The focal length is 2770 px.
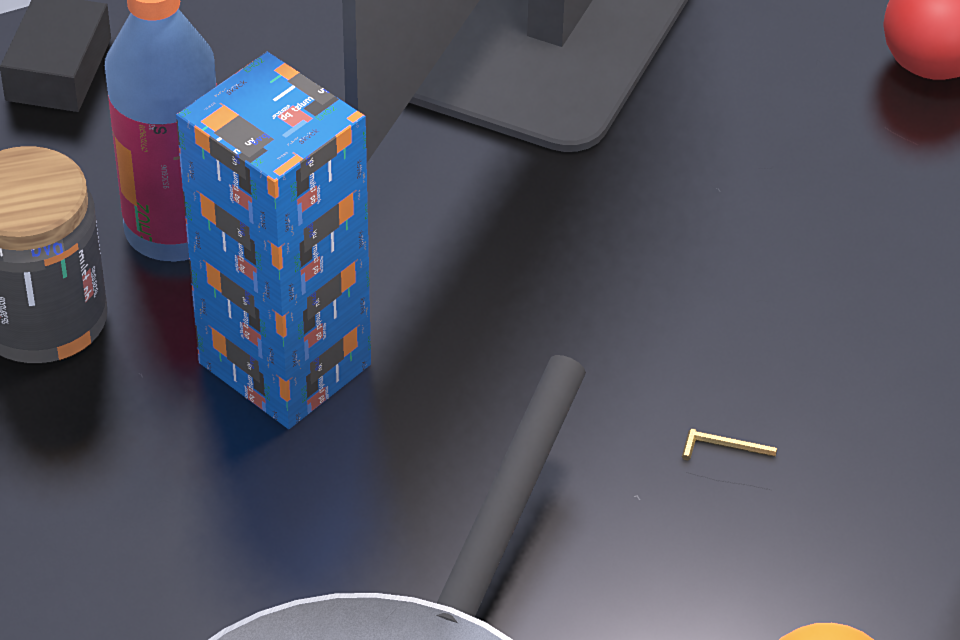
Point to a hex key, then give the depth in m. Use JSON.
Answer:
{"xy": [723, 442], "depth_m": 1.596}

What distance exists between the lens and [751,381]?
5.355ft

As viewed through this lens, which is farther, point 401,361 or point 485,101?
point 485,101

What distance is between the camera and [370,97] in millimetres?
1578

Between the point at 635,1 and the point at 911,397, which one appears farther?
the point at 635,1

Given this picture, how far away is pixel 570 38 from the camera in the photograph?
181.6 cm

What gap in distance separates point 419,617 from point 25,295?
30.7cm

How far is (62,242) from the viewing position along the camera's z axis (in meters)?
1.568

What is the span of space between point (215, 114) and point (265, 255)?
0.081 meters

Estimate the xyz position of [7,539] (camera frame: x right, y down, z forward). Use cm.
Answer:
(-26.4, 12.2, 154.6)

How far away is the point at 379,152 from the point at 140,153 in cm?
18.8

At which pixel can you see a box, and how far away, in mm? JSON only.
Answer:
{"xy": [277, 236], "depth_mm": 1482}

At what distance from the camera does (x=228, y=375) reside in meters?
1.617

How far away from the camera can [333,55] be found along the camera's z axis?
5.959 ft

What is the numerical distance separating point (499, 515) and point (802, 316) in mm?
276

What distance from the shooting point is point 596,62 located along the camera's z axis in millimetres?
1801

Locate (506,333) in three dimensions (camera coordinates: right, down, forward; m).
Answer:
(0.016, 0.008, 1.655)

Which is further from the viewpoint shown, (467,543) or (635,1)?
(635,1)

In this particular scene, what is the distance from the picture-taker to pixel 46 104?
1777 millimetres
